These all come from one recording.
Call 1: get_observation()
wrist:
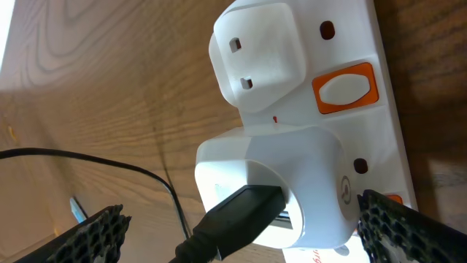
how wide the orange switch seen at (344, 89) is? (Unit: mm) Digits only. 15
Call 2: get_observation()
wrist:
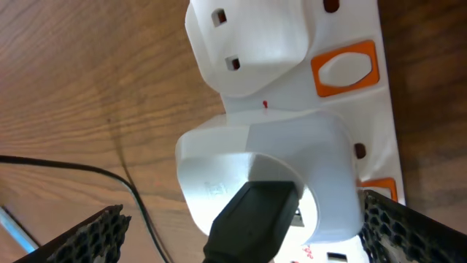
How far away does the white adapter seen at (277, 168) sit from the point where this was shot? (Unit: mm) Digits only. 69
